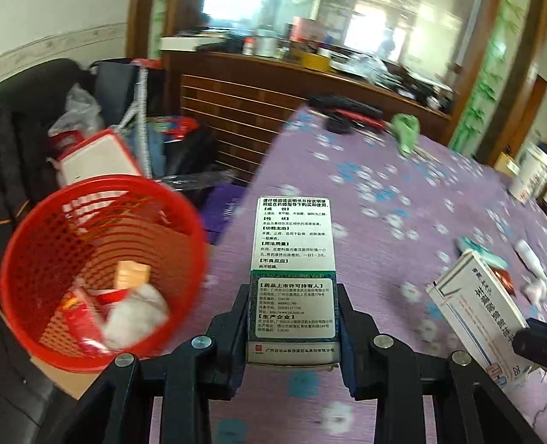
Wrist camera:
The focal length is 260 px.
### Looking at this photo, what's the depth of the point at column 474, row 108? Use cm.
Its depth is about 81.0 centimeters.

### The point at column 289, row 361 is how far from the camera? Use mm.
84 millimeters.

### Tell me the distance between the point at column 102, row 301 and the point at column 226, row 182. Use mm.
It's about 606 millimeters.

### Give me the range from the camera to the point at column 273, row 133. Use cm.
97.3 centimeters from the camera.

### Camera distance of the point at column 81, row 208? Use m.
I'd estimate 0.241 meters.

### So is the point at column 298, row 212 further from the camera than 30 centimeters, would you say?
no

